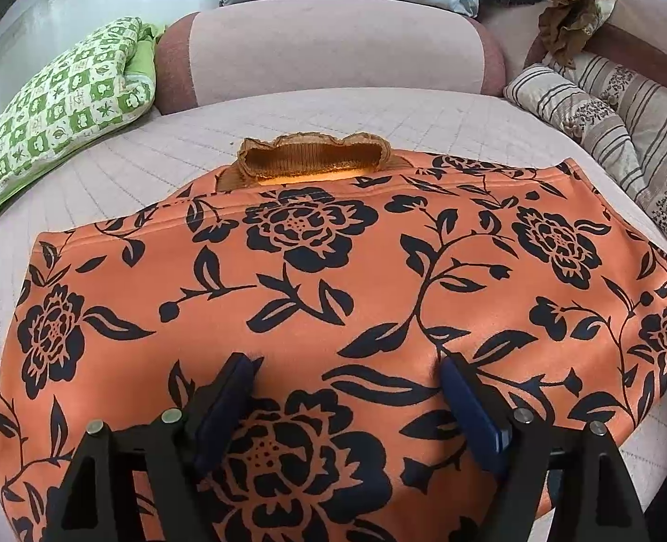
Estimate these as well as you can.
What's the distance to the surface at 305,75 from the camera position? 457 mm
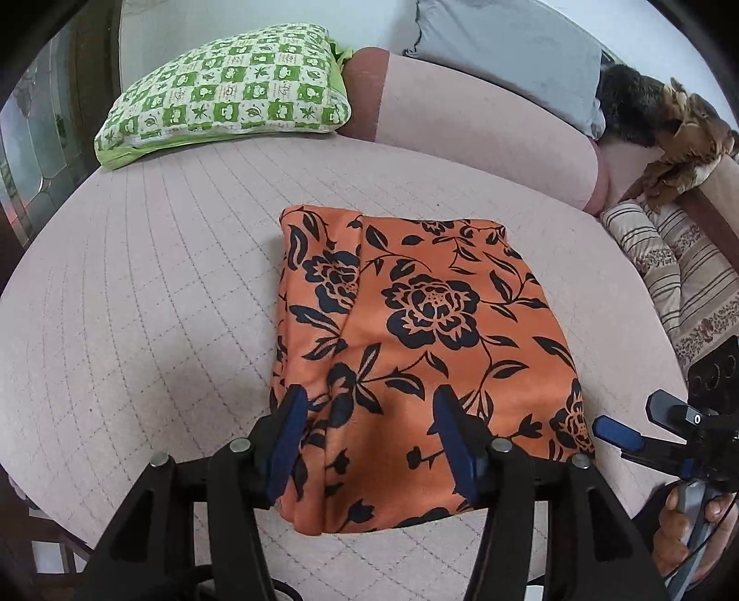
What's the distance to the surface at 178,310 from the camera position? 204 mm
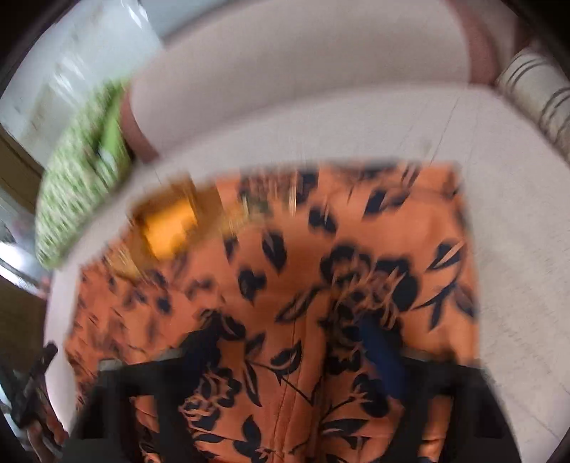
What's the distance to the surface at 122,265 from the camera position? 235 mm
